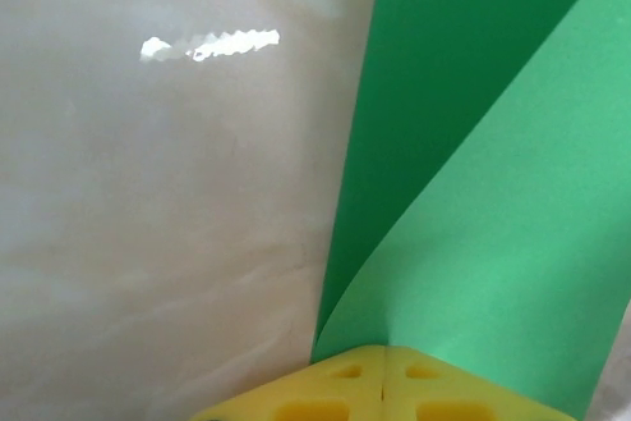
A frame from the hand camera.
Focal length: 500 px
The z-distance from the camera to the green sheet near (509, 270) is 10 centimetres.
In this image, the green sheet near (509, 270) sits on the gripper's right.
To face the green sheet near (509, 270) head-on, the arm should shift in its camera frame up.
